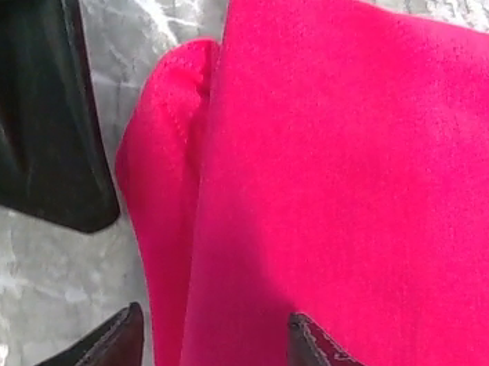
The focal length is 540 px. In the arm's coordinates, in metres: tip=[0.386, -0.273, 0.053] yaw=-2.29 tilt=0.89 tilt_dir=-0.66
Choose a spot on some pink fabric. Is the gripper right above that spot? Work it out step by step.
Pink fabric: pixel (453, 194)
Spot straight below the gripper: (217, 321)
Offset right in the picture: about 0.068 m
Offset up in the picture: about 0.037 m
Picture right, in the arm's axes = (cos(yaw), sin(yaw)) = (cos(-2.29), sin(-2.29)) = (-0.659, -0.752)
Picture up, in the arm's axes = (-sin(yaw), cos(yaw)) = (0.752, -0.659)
Move = offset right * picture right + offset up * picture up = 0.068 * (-0.659, -0.752) + 0.037 * (0.752, -0.659) = (-0.017, -0.076) m
New position = tip + move = (0.386, -0.273) + (-0.017, -0.076) = (0.369, -0.349) m
Length of the move = sqrt((-0.017)^2 + (-0.076)^2) = 0.078 m
Lined up (within 0.02 m)? 0.078 >= 0.02, so no
